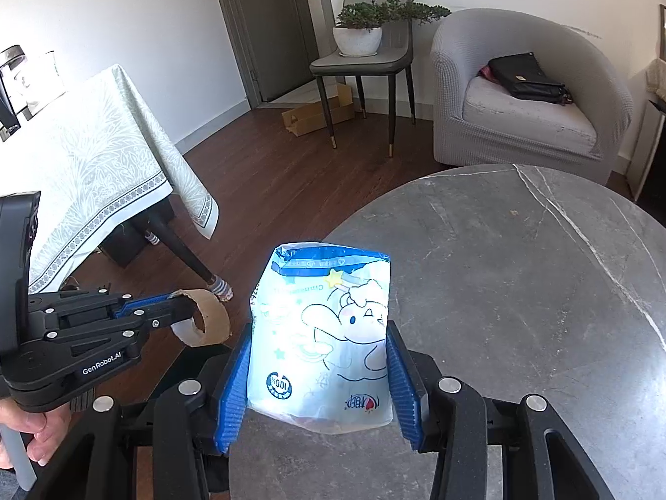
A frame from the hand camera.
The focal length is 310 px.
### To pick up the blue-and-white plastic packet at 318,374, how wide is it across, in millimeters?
49

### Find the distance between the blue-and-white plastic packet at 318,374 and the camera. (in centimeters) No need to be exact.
10

